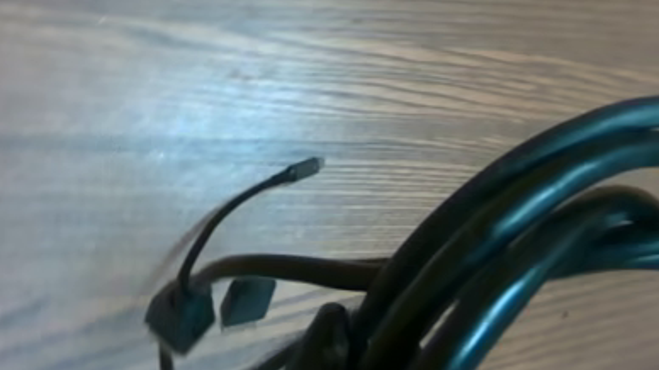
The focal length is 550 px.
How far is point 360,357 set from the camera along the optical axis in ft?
0.271

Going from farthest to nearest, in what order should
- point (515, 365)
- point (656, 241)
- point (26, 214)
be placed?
point (515, 365), point (26, 214), point (656, 241)

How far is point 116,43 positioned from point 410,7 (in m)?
0.200

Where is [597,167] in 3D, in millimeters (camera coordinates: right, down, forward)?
(40, -3, 79)

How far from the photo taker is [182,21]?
1.129ft

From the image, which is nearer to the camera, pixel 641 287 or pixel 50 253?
pixel 50 253

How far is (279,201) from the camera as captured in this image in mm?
358

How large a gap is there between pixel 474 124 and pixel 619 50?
16.5cm

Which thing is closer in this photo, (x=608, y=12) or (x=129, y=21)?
(x=129, y=21)

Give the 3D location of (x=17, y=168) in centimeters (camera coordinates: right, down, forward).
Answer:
(-17.1, -1.0, 31.5)

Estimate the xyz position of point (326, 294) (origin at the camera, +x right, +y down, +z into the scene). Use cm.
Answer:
(-0.1, 7.0, 36.5)

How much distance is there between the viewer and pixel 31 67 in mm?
319

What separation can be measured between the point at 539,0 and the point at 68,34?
0.343 metres

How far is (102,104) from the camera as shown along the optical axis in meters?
0.329

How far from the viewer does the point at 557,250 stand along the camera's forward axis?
7.6 cm

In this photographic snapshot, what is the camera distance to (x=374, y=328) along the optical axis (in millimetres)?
86

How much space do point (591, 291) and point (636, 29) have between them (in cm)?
23.1

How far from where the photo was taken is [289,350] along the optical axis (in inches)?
14.02

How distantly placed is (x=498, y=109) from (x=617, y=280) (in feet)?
0.565

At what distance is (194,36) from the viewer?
13.62 inches

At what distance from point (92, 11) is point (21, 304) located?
6.69 inches

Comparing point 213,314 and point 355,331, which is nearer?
point 355,331

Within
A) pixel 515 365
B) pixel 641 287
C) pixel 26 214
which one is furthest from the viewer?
pixel 641 287
